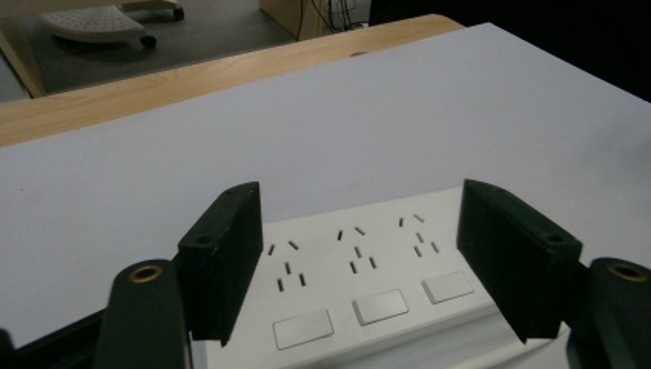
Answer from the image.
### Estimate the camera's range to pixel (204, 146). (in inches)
about 11.3 in

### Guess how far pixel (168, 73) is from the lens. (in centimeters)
about 39.1 cm

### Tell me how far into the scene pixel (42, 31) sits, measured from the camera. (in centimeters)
about 156.5 cm

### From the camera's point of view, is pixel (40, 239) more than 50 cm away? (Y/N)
N

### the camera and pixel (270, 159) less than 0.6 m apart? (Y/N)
Y

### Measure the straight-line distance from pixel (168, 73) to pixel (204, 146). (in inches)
about 6.5 in

